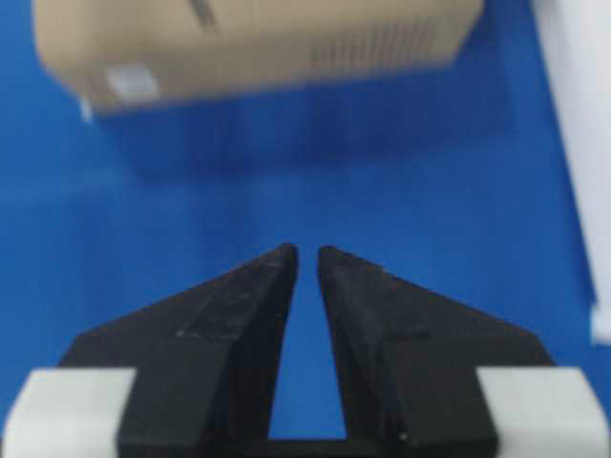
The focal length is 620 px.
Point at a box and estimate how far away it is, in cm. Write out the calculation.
Pixel: (257, 39)
Edges: (39, 56), (452, 56)
Apparent size = 452 − 39 = 413 px
Physical size ≈ 20.9 cm
Distance = focal length × physical size ÷ apparent size = 620 × 20.9 ÷ 413 = 31.4 cm
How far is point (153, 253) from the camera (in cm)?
33.6
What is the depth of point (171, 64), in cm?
30.2
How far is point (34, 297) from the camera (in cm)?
33.5
